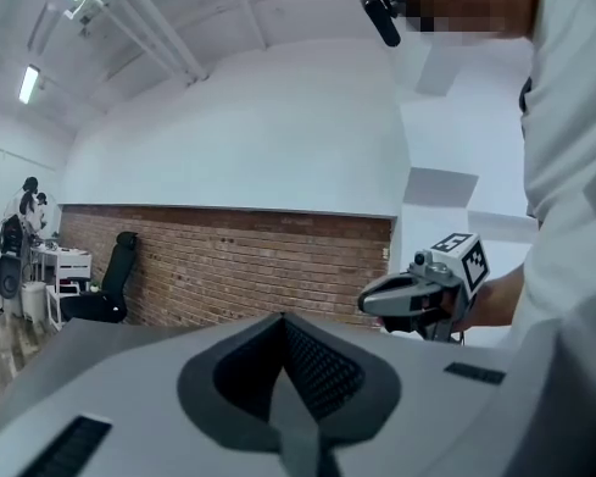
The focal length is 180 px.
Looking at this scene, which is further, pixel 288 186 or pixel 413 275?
pixel 288 186

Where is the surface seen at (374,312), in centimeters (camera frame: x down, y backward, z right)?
(9.4, -21.9, 9.7)

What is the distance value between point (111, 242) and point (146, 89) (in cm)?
210.5

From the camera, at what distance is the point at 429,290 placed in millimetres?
211

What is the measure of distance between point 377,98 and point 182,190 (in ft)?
5.261

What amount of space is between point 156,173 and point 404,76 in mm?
2094

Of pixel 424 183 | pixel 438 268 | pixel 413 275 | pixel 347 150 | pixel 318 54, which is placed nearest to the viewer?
pixel 438 268

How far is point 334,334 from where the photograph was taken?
0.086 meters

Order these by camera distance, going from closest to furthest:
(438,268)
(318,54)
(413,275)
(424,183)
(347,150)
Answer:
(438,268)
(413,275)
(424,183)
(347,150)
(318,54)

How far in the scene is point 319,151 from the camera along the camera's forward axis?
1.070 meters

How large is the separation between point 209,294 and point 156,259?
26.02 inches

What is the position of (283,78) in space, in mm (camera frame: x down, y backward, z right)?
(-1276, -1159, -88)

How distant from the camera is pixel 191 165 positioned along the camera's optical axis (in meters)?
1.233

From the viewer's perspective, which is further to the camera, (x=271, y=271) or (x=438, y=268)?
(x=271, y=271)

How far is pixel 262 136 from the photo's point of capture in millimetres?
1143

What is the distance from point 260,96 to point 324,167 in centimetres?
82.3

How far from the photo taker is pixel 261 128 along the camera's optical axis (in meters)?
1.150

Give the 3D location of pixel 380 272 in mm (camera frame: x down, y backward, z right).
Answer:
(214, -1099, 512)

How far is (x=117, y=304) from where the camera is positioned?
113.9 cm

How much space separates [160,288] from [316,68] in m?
2.295

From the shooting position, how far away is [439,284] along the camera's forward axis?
0.705 ft

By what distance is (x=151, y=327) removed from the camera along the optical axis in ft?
2.117

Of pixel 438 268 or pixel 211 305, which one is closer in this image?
pixel 438 268
